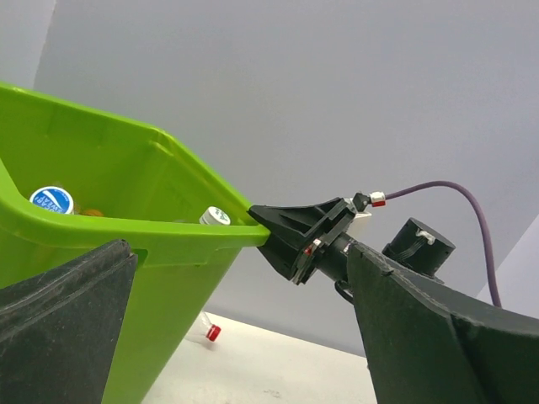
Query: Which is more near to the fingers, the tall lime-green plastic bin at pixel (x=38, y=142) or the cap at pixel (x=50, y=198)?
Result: The cap
